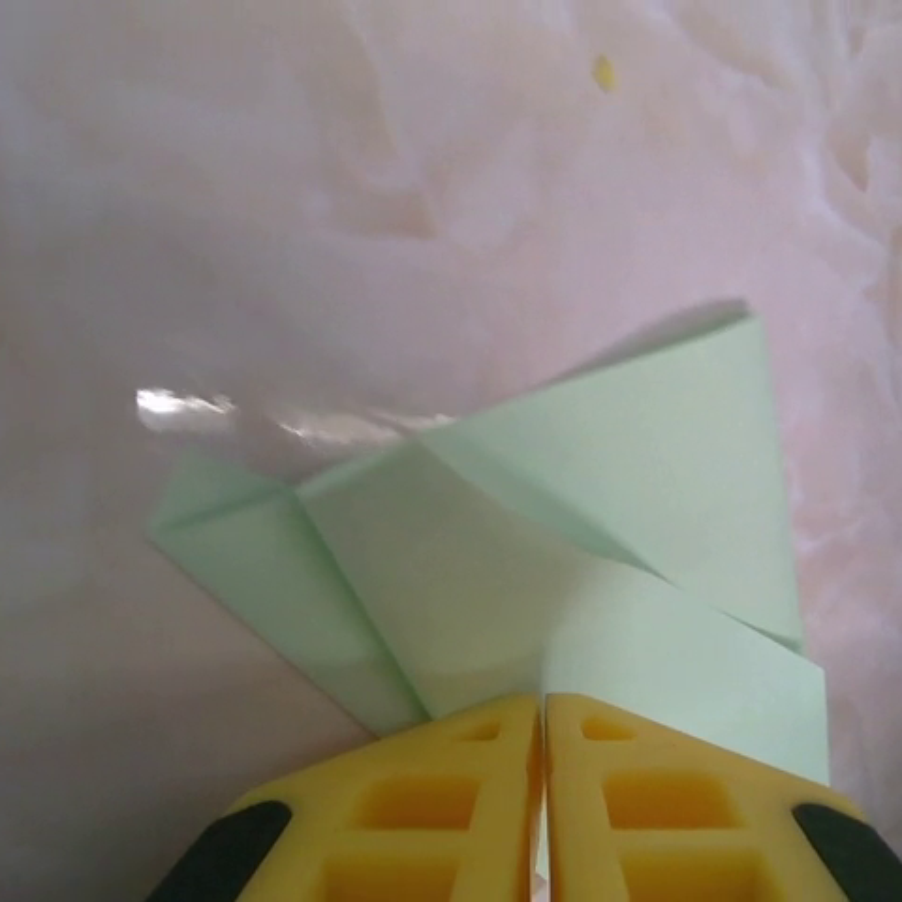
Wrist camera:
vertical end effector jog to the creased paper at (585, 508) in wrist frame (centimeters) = up: 2.3
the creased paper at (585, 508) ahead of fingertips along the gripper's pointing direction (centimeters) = 1.5
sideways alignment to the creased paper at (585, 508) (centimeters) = right: 0.6
